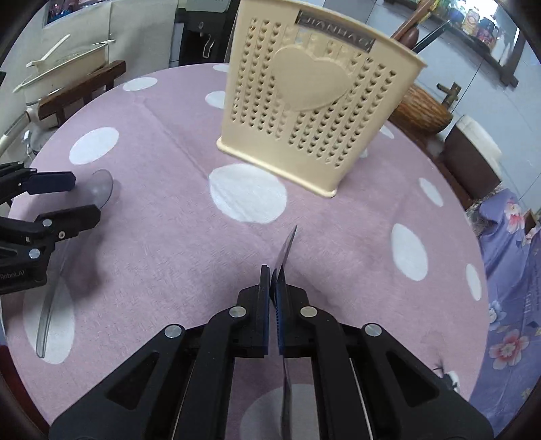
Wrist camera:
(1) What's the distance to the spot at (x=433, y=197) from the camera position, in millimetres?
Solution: Depth: 288 mm.
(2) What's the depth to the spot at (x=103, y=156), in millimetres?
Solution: The camera is 155 mm from the spot at (x=103, y=156).
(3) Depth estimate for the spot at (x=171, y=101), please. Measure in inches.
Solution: The depth is 9.4 in.
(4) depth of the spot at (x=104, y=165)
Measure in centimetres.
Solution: It's about 15.0 cm away.
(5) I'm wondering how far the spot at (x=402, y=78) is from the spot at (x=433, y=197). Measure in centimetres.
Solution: Just about 28.8 cm.
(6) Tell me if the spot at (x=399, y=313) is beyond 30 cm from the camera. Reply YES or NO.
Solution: NO
